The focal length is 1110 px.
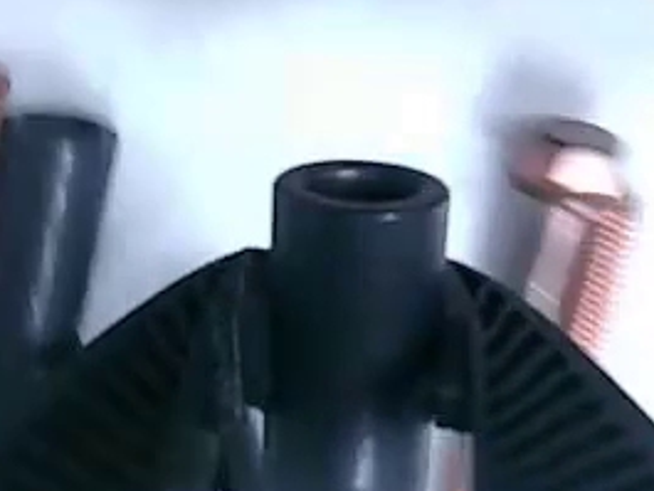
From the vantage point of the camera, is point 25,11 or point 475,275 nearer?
point 475,275

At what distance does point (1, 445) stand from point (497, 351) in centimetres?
4.9

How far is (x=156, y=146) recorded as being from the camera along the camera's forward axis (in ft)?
0.586

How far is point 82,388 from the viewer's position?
0.362 ft

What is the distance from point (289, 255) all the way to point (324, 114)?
0.053 m

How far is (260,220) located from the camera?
7.16 inches

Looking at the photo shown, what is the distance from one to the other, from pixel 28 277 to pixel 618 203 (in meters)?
0.090

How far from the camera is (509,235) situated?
17.9 cm

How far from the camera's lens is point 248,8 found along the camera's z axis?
169mm

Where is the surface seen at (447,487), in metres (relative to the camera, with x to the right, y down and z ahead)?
(0.021, 0.042, 0.197)

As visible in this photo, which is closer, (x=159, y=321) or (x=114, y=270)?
(x=159, y=321)

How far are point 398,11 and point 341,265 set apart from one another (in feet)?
0.195

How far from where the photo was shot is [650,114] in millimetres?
170

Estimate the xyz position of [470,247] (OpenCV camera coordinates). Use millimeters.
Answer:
(23, 0, 180)

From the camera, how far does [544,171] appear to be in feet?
0.544

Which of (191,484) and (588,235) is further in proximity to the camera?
(588,235)

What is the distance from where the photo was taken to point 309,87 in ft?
0.566
